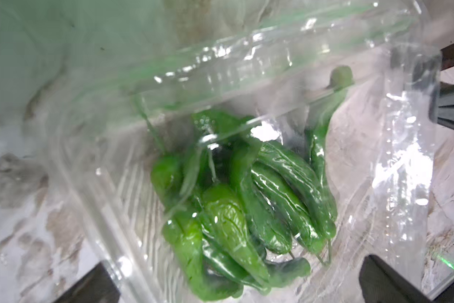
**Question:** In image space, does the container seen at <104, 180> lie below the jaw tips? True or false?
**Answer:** False.

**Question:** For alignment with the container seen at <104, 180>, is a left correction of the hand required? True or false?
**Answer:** true

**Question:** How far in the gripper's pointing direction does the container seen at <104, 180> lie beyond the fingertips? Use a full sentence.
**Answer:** Projected onto the approach axis, the distance from the fingertips to the container seen at <104, 180> comes to 3.7 centimeters.

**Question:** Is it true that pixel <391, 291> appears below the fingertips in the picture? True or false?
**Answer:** True.

